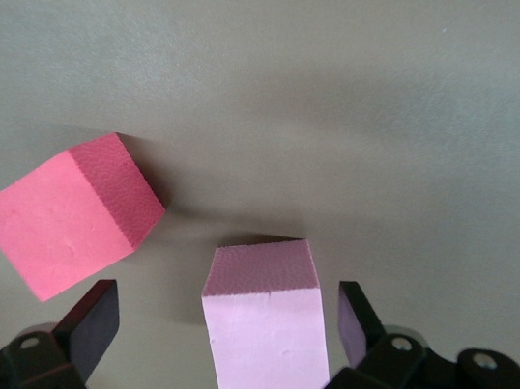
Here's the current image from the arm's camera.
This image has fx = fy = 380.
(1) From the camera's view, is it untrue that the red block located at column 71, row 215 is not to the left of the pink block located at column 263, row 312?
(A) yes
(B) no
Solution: (A) yes
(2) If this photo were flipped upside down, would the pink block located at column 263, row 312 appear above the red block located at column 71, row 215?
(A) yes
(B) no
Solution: (A) yes
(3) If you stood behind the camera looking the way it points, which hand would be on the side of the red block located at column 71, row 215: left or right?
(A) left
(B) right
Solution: (A) left
